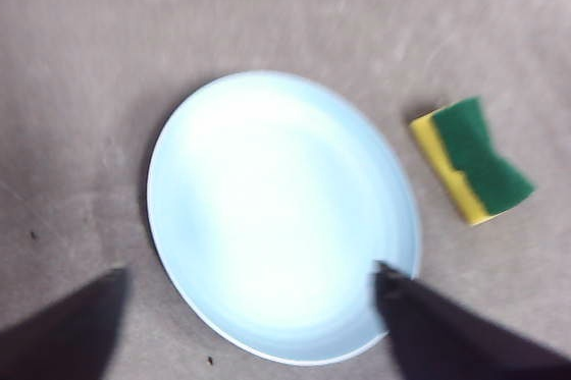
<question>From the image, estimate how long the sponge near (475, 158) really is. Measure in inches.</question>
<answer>It comes to about 4.0 inches.</answer>
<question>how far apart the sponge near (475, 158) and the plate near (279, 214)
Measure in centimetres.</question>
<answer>About 19.2 centimetres, straight-line.</answer>
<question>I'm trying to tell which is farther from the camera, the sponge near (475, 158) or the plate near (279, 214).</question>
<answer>The sponge lies farther out.</answer>
